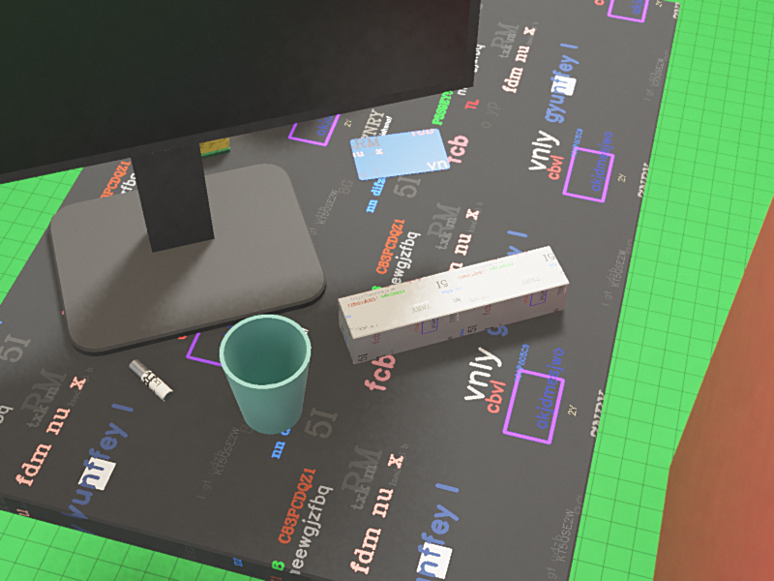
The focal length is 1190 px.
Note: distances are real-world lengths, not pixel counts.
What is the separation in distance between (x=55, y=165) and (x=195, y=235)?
0.158 meters

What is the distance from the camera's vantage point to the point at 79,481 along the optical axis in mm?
906

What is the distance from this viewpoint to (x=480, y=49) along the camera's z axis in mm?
1219

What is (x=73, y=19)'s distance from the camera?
0.818 meters

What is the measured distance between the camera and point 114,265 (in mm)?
1025

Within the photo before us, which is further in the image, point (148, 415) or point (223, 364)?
point (148, 415)

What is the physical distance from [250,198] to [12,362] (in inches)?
9.95

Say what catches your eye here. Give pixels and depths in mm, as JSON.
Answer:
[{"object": "cup", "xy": [267, 363], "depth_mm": 940}, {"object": "monitor", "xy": [179, 101], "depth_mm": 901}]

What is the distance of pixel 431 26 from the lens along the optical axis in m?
0.920

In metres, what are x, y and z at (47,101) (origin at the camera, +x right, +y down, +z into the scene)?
(-0.245, -0.137, 0.864)

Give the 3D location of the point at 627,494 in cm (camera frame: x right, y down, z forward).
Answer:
(39.0, 33.0, 193.6)

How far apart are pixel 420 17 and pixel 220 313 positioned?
11.51 inches

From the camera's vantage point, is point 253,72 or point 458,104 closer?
point 253,72

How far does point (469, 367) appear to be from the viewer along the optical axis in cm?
97.4

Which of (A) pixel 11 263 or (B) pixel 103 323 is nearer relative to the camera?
(B) pixel 103 323

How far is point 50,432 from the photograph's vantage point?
933 millimetres

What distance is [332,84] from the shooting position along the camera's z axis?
93.5cm

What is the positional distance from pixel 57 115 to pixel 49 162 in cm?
4.6
